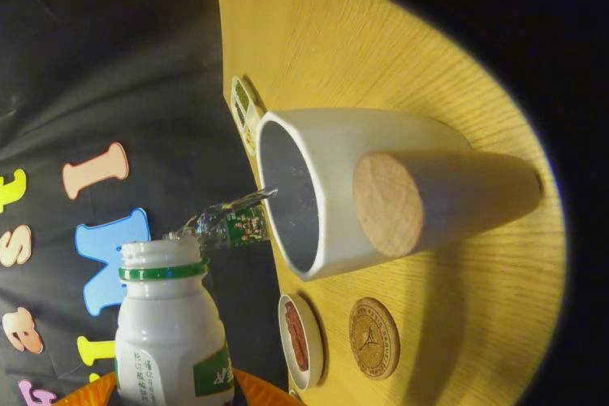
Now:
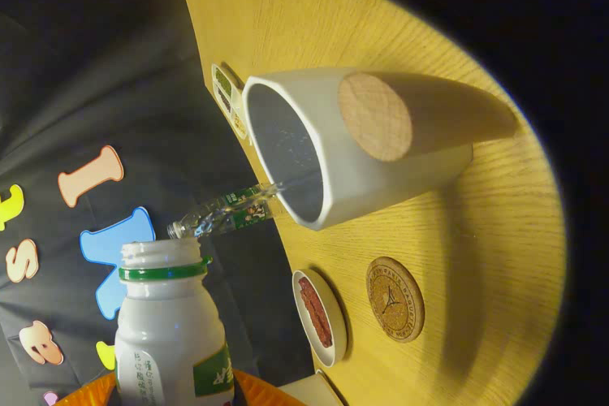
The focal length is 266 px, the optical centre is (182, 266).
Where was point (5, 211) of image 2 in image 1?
[6, 194]
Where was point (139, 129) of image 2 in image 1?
[150, 130]
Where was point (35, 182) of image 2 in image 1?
[40, 169]
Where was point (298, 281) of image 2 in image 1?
[284, 304]
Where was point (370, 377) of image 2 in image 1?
[339, 405]
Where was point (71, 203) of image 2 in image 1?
[72, 195]
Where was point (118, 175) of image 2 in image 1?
[122, 174]
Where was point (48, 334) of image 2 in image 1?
[31, 322]
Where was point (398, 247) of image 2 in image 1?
[386, 291]
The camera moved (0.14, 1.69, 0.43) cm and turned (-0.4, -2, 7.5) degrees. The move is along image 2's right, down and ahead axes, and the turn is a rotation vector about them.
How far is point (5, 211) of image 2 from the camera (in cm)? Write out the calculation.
Same point in image 1: (6, 194)
Lens distortion: too large to triangulate
Estimated depth ≈ 100.1 cm
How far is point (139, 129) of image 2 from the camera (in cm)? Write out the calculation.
Same point in image 1: (150, 130)
Lens distortion: too large to triangulate
Estimated depth ≈ 80.9 cm
